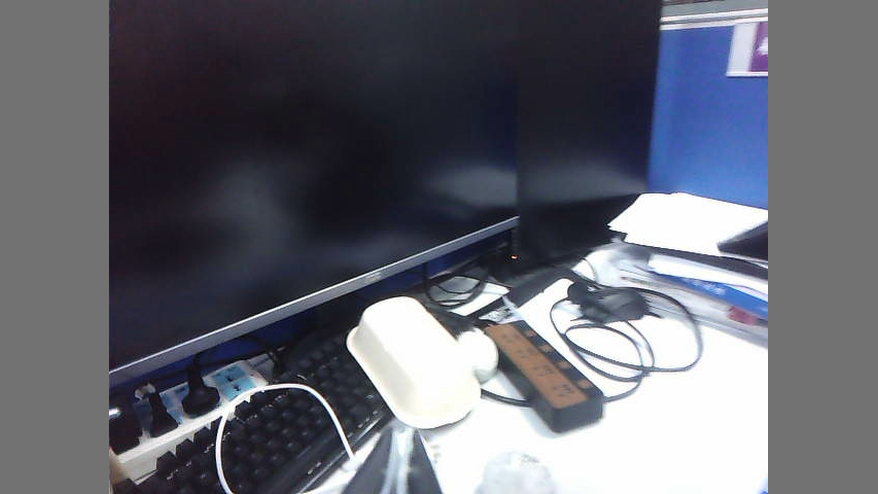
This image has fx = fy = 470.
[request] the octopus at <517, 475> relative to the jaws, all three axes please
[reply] Right by 2.7 in; down by 11.6 in; forward by 7.8 in
